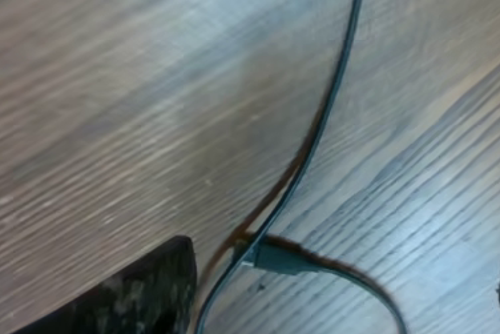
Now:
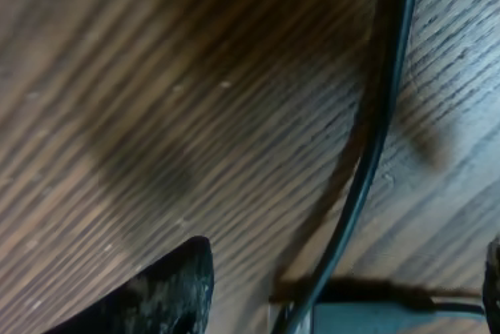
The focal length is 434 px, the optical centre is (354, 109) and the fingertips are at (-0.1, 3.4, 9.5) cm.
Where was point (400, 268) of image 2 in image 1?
[307, 237]
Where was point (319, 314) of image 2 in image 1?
[260, 254]
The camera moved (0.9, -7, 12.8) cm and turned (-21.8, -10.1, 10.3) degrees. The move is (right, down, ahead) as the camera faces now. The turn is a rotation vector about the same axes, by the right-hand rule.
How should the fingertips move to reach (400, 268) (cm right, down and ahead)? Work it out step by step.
Same point in image 1: (307, 237)
Lens distortion: small
Corrected for the turn = (307, 237) rotated by (21.8, 10.1, -10.3) degrees = (393, 68)
Shift in y = 68 - 268 = -200 px
Pixels from centre = 68 - 109 = -41 px
Depth = (focal length · move down - pixels from centre · move ahead) / shift = (434 · (-7) - (-41) · 12.8) / (-200) = (-3038 - (-524.8)) / (-200) = -2513.2 / (-200) = 12.6 cm
Right of the camera = (x - centre x) · depth / focal length = (400 - 354) · 12.6 / 434 = 1.3 cm
Down from the camera = (y - centre y) · depth / focal length = (268 - 109) · 12.6 / 434 = 4.6 cm
From the fingertips = (right, down, depth) - fingertips = (1.3, 4.6, 12.6) - (-0.1, 3.4, 9.5) = (1.4, 1.2, 3.1) cm
Would the fingertips close on that exact spot? no
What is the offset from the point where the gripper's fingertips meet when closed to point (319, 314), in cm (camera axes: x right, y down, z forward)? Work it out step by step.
Same point in image 1: (260, 254)
Lens distortion: small
Corrected for the turn = (260, 254) rotated by (21.8, 10.1, -10.3) degrees = (352, 90)
Shift in y = 90 - 314 = -224 px
Pixels from centre = 90 - 109 = -19 px
Depth = (focal length · move down - pixels from centre · move ahead) / shift = (434 · (-7) - (-19) · 12.8) / (-224) = (-3038 - (-243.2)) / (-224) = -2794.8 / (-224) = 12.5 cm
Right of the camera = (x - centre x) · depth / focal length = (319 - 354) · 12.5 / 434 = -1.0 cm
Down from the camera = (y - centre y) · depth / focal length = (314 - 109) · 12.5 / 434 = 5.9 cm
From the fingertips = (right, down, depth) - fingertips = (-1.0, 5.9, 12.5) - (-0.1, 3.4, 9.5) = (-0.9, 2.5, 3.0) cm
Would the fingertips close on that exact spot? no
